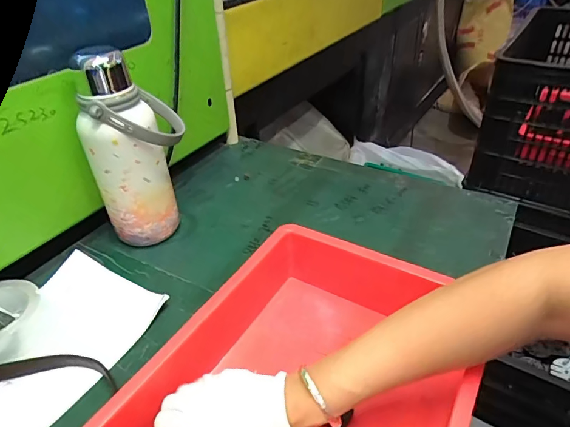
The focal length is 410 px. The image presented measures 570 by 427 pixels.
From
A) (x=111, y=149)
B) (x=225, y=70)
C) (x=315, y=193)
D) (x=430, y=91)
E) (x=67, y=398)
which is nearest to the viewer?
(x=67, y=398)

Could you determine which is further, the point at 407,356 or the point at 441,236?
the point at 441,236

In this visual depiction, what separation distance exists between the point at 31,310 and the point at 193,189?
0.345 meters

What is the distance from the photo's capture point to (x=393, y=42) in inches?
67.84

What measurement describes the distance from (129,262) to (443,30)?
6.592 ft

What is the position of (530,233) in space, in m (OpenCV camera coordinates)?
(0.493, 0.040, 0.820)

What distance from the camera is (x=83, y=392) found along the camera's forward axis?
44.9 cm

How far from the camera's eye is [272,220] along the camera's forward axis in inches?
26.87

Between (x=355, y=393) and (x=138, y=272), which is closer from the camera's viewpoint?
(x=355, y=393)

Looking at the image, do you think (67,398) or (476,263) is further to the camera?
(476,263)

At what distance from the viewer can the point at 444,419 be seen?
40.2 centimetres

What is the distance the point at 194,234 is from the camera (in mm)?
672

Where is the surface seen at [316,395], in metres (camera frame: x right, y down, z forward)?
(0.026, 0.152, 0.343)

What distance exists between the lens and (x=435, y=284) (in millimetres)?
445

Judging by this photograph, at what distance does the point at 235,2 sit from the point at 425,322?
842mm

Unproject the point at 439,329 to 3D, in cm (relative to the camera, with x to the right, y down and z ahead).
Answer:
(12.7, 9.5, 33.5)

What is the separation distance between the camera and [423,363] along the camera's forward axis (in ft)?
1.097

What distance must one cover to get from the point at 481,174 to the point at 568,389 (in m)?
0.466

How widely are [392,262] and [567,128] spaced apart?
0.546 metres

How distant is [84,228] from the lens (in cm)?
64.0

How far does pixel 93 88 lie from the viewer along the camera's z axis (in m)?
0.518

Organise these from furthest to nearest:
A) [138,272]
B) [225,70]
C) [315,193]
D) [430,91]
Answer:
[430,91], [225,70], [315,193], [138,272]

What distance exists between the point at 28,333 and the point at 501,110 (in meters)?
0.874
